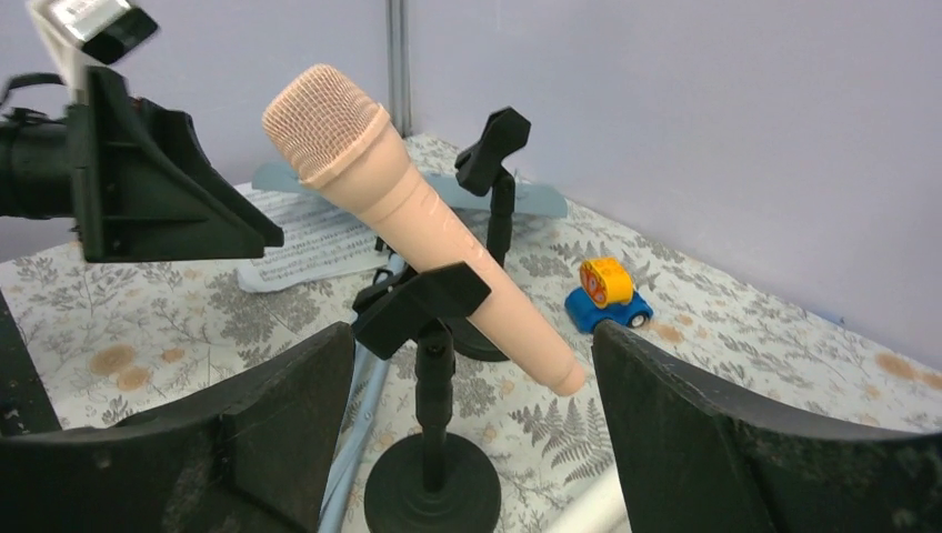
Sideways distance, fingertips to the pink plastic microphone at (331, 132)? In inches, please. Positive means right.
-2.2
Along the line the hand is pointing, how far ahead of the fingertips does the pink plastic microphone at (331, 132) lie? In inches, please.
3.3
